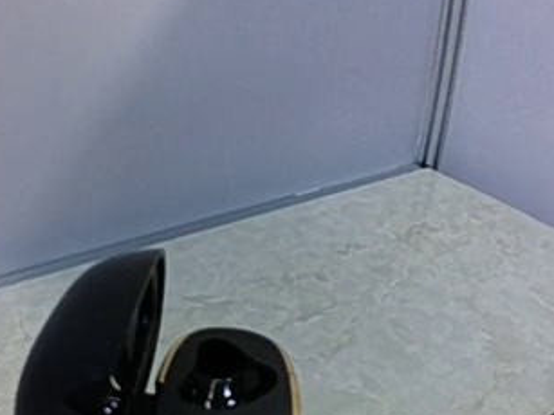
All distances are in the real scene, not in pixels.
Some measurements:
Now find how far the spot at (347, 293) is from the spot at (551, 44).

51.1 cm

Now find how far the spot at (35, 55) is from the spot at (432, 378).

45.6 cm

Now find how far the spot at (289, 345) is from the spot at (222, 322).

6.5 cm

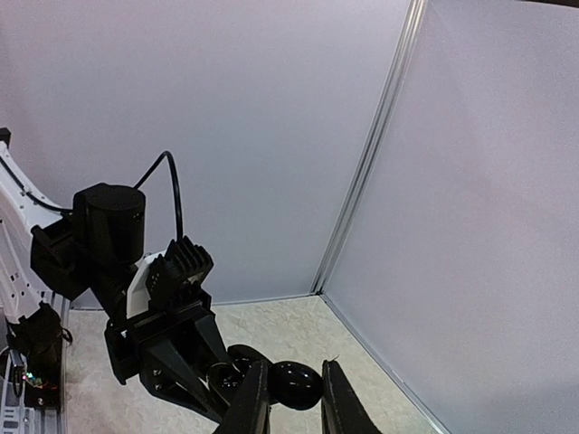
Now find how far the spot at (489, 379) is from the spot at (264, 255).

63.7 cm

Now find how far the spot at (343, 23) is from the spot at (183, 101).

40.9 cm

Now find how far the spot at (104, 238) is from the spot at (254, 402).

22.6 cm

